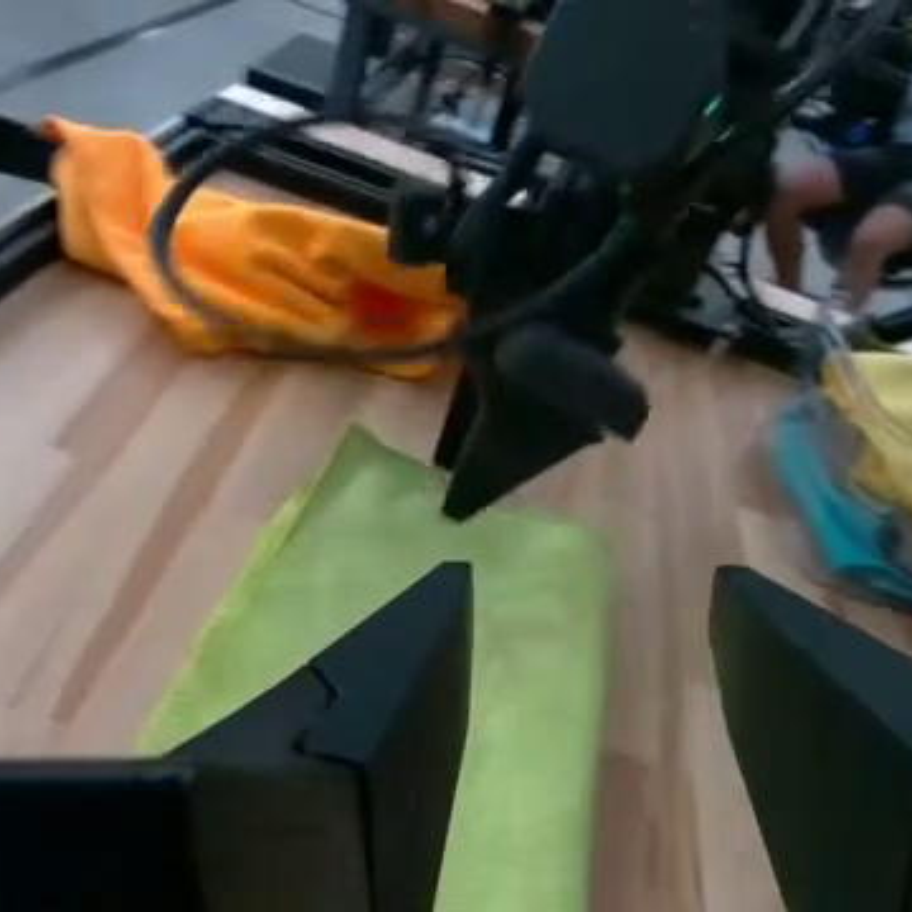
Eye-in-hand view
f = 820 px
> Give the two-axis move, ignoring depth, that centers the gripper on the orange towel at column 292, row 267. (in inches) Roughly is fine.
left 5, up 0
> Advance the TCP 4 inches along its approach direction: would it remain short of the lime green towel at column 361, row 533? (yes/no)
Yes
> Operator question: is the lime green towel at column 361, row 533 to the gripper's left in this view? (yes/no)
Yes
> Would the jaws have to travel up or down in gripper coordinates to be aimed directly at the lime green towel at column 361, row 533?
down
